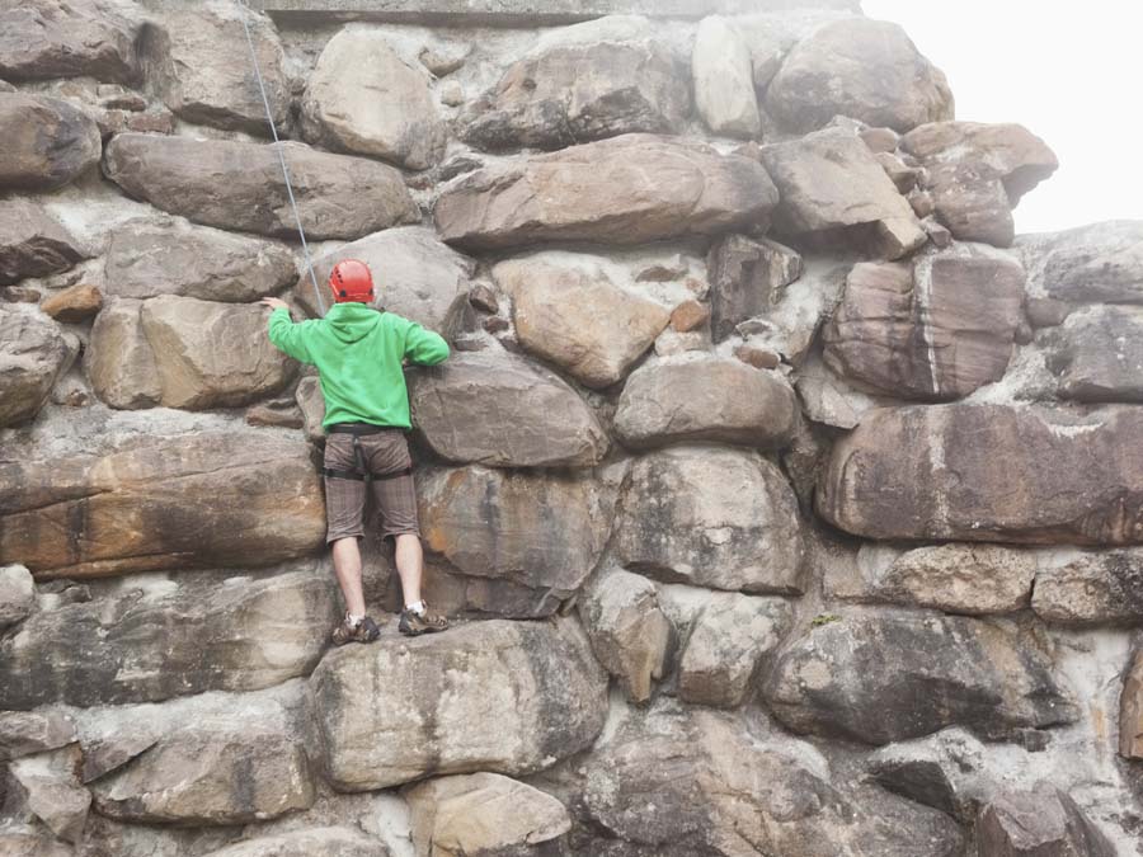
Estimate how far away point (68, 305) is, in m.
4.871
